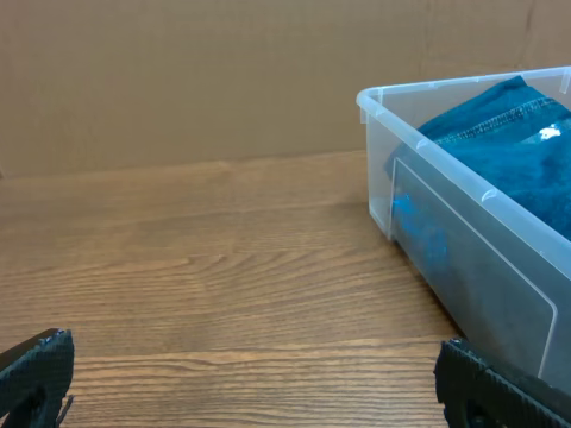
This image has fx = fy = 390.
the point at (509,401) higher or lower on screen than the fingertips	lower
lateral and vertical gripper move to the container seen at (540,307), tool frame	143 mm to the right, 55 mm down
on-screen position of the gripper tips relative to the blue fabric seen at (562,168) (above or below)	below
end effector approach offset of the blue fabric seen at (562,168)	204 mm
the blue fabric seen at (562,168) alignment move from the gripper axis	229 mm to the right, 23 mm down
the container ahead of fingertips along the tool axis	83 mm
